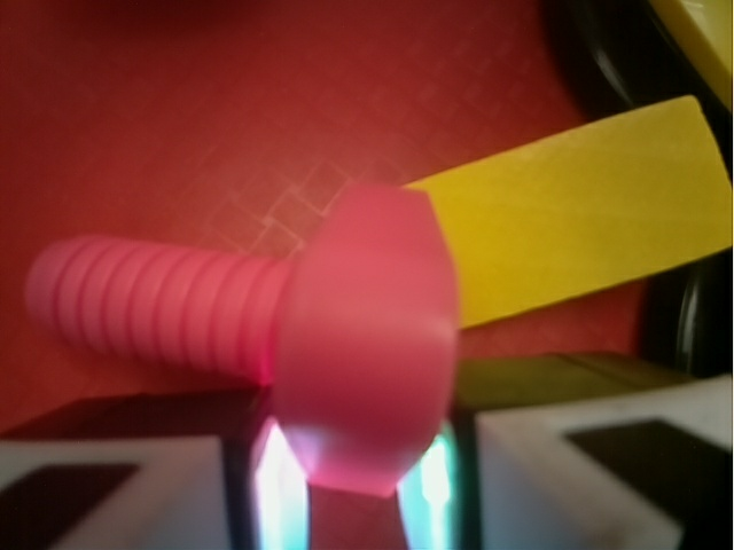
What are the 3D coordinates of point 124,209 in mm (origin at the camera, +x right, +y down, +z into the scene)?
(-43, -14, 70)

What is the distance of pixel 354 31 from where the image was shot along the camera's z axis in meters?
0.083

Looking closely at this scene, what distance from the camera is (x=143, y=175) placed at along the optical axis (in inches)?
2.81

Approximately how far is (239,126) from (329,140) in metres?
0.019

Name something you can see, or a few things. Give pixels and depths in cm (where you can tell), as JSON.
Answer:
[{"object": "pink bolt", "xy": [345, 345]}, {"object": "red tray", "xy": [173, 115], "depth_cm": 7.4}, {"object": "yellow wedge block", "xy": [585, 206], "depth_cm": 6.6}]

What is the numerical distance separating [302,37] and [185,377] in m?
0.075

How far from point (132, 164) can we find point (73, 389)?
0.043 meters

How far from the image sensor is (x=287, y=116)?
7.8cm

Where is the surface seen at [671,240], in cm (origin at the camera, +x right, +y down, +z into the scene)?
(5.8, -0.7, 6.4)

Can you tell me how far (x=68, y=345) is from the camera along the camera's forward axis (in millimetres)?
65

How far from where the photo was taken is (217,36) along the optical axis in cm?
7.7

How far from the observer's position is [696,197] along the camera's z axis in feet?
0.208

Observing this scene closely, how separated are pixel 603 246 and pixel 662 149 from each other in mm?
21

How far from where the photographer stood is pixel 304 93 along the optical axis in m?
0.079

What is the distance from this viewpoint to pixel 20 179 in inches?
2.64
